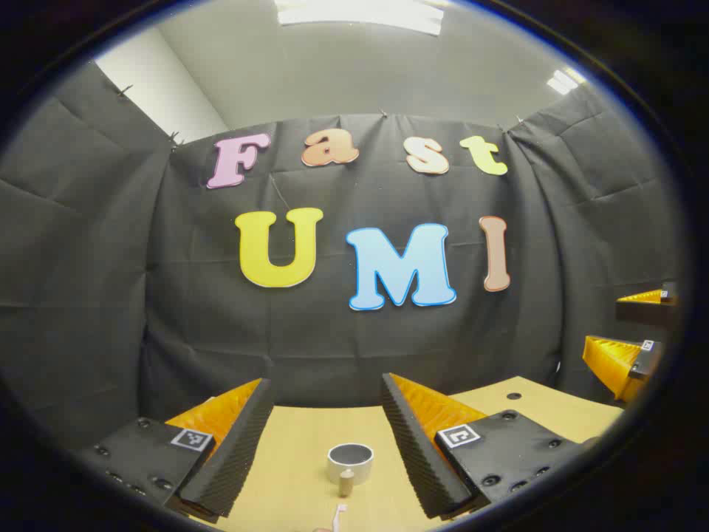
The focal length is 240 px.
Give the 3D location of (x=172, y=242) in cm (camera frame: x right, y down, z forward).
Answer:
(-66.4, -10.5, 67.9)

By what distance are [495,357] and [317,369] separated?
665mm

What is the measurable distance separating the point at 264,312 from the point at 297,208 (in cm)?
40.3

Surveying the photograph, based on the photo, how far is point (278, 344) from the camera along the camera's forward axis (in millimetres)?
691

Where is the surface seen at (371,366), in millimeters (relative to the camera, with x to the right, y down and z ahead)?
(68, 372, 716)

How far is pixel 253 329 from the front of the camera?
27.08 inches

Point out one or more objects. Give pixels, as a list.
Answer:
- bench (295, 480)

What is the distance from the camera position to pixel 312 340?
2.321 ft

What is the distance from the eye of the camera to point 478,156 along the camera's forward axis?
33.12 inches

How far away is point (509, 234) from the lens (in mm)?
802

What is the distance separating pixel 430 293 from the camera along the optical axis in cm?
75.8

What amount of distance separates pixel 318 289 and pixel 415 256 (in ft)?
1.102

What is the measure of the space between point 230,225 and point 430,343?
0.834 meters

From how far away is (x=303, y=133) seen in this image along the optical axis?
2.594 feet

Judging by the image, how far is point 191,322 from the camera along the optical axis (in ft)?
2.156
